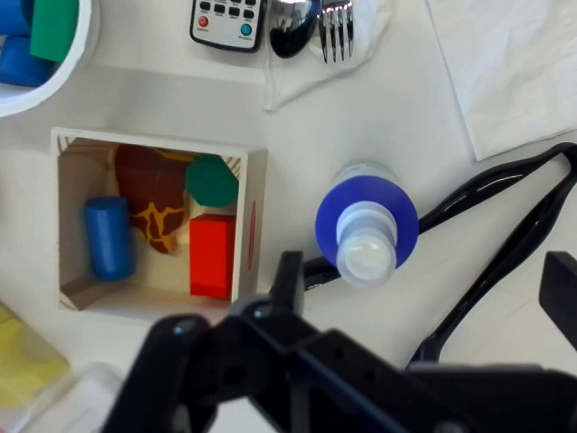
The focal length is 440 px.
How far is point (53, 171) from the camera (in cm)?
29.8
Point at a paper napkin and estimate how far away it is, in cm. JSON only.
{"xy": [526, 79], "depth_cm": 33.0}
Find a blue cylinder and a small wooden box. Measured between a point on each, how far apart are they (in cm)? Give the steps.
Blue cylinder: at (109, 239), depth: about 33.4 cm
Small wooden box: at (256, 180), depth: about 32.7 cm
Offset in the image plane: about 12.1 cm
Depth offset = 33.4 - 32.7 = 0.7 cm
Total distance = sqrt(offset in the image plane^2 + depth offset^2) = sqrt(12.1^2 + 0.7^2) = 12.1 cm
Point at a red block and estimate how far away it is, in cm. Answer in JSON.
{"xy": [211, 255], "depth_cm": 33.4}
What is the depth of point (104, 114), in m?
0.351
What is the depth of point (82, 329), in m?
0.388
